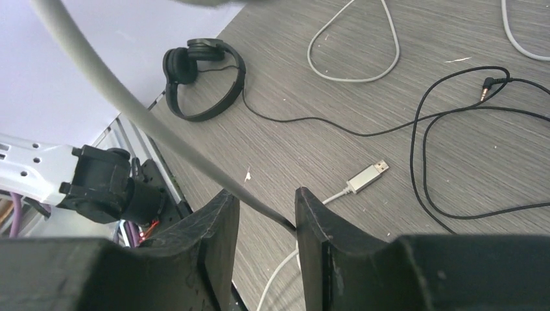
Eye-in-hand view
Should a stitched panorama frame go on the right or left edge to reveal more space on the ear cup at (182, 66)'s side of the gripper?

left

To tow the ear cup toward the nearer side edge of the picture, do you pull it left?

yes

